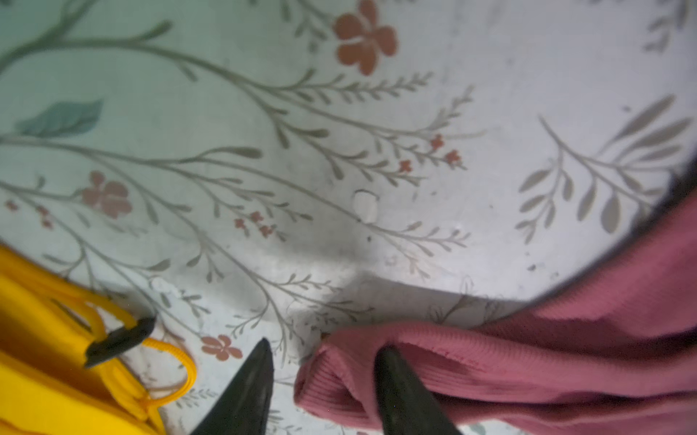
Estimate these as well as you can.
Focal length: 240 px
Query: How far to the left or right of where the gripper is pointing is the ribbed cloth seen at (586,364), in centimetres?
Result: Should be 9.8 cm right.
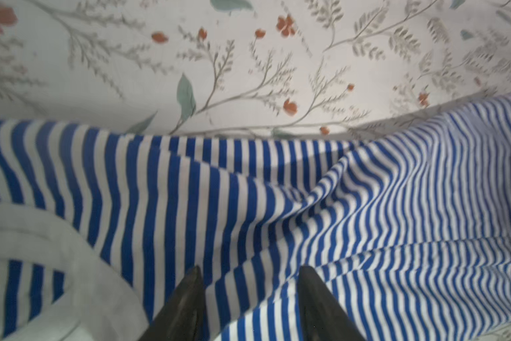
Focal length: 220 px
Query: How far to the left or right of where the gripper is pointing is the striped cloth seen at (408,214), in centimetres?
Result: Should be 11.4 cm right.
